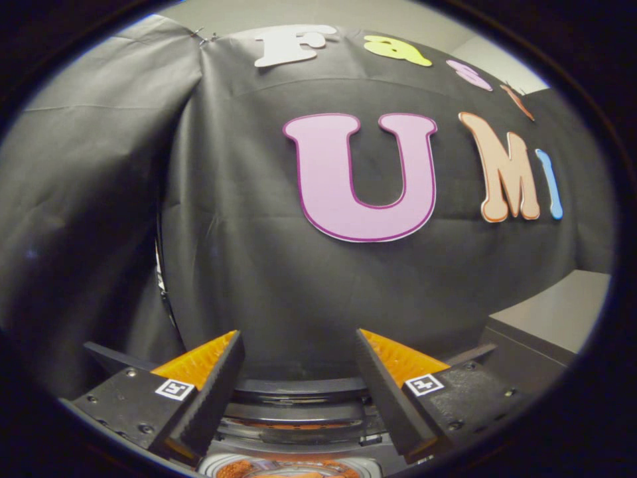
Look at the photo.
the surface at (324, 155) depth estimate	38.0 cm
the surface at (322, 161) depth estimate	38.3 cm
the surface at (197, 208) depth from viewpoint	33.3 cm
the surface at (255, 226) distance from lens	39.8 cm
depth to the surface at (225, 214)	39.1 cm
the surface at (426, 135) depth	34.5 cm
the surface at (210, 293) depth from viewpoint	34.8 cm
